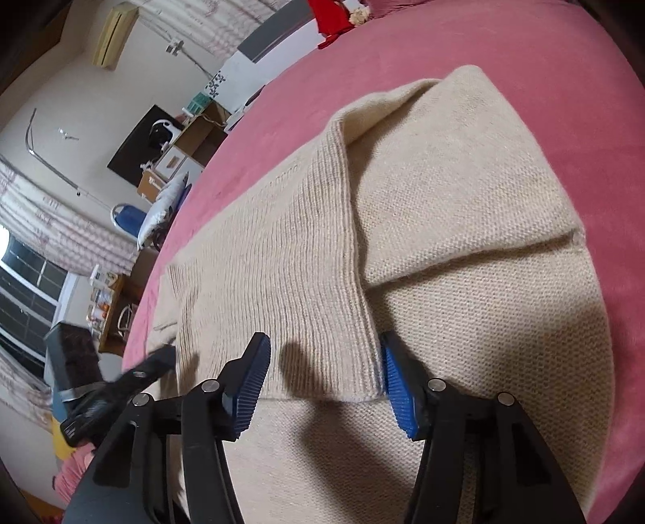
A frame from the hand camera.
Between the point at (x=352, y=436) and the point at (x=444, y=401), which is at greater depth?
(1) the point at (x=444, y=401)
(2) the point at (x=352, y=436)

(2) the point at (x=352, y=436)

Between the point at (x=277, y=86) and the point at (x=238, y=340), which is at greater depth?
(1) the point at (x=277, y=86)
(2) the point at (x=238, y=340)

(1) the point at (x=277, y=86)

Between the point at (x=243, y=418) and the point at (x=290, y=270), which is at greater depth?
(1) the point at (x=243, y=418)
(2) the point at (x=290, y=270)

(2) the point at (x=290, y=270)

